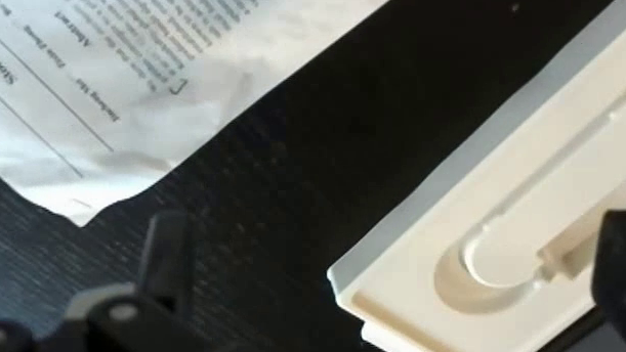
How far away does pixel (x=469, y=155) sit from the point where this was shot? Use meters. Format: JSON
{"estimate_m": 0.288}
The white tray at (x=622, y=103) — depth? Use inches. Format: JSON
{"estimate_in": 10.8}
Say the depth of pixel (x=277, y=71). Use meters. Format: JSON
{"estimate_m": 0.263}
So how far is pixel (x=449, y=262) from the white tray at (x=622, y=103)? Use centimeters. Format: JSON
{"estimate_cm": 8.9}
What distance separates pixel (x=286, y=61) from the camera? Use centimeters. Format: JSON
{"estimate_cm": 26.2}
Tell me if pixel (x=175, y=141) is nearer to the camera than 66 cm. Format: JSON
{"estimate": true}
